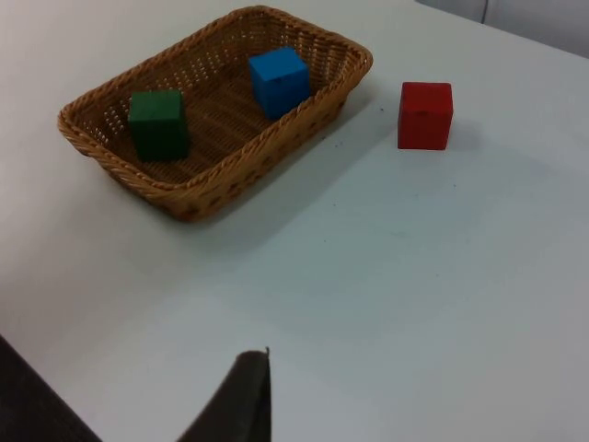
<question>Camera-to-red cube range? Roughly is fine. Use a full sentence.</question>
<answer>Seen from the camera, the red cube lies at a depth of 56 cm.</answer>
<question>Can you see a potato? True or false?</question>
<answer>False.</answer>
